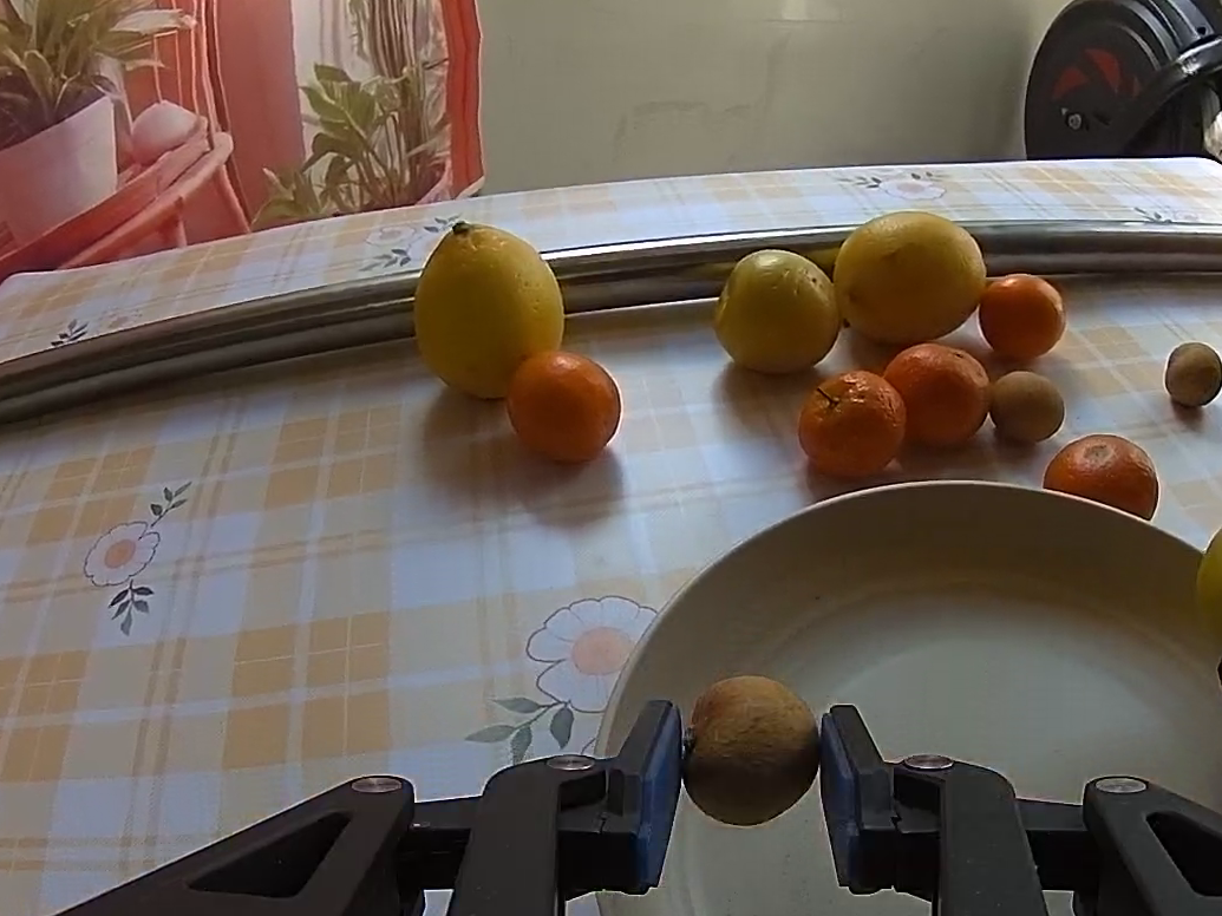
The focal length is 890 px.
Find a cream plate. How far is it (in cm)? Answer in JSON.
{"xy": [1013, 630], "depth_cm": 23.7}
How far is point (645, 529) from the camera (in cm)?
26.8
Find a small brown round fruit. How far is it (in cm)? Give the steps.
Location: (751, 763)
Endpoints: (750, 675), (750, 824)
Apparent span = 824 − 675 = 149 px
Real span ≈ 2.4 cm
Distance from the camera = focal length × real span ÷ apparent span = 890 × 2.4 ÷ 149 = 14.3 cm
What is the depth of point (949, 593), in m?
0.243
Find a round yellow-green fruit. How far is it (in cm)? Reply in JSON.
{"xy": [489, 305], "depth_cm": 28.0}
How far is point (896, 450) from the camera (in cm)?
28.3
